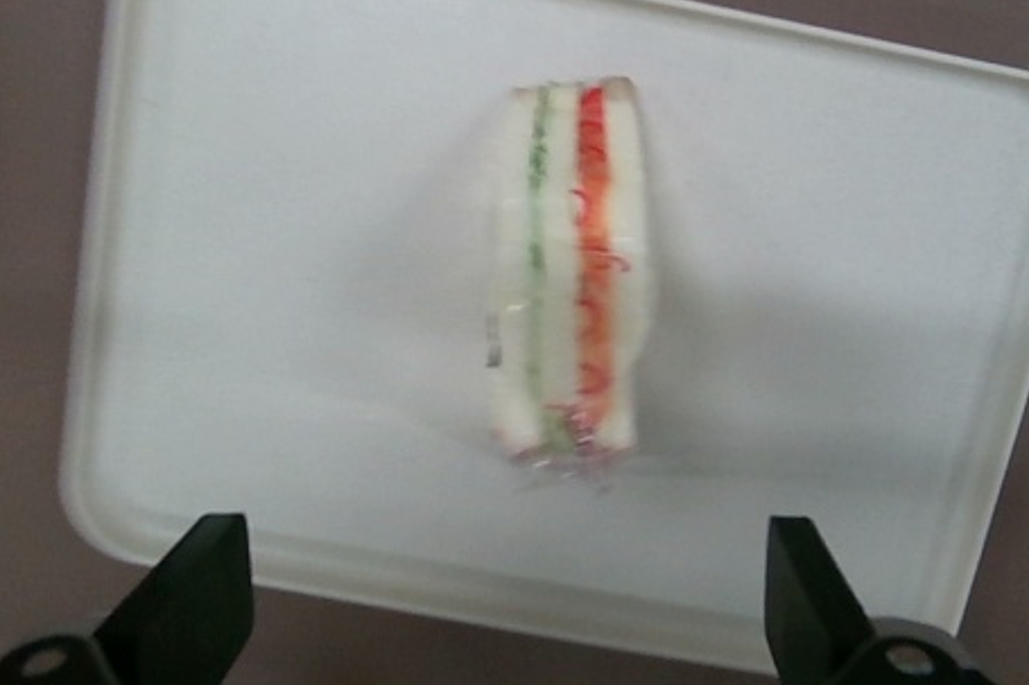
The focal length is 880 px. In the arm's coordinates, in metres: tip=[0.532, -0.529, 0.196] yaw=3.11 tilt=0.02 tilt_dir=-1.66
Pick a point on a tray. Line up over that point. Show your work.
Tray: pixel (281, 258)
Spot straight below the gripper: (542, 343)
Error right in the image ≈ -0.107 m
Error up in the image ≈ 0.022 m
Image right, in the arm's axes = (cos(yaw), sin(yaw)) = (cos(3.11), sin(3.11)) = (-1.000, 0.032)
Image up, in the arm's axes = (-sin(yaw), cos(yaw)) = (-0.032, -1.000)
Move = error right · image right + error up · image up = -0.107 · (-1.000, 0.032) + 0.022 · (-0.032, -1.000) = (0.106, -0.025) m
New position = tip + move = (0.532, -0.529) + (0.106, -0.025) = (0.638, -0.554) m
Distance to move = √(0.106² + (-0.025)²) = 0.109 m
Lined up before the move (within 0.02 m)? 0.109 ≥ 0.02, so no
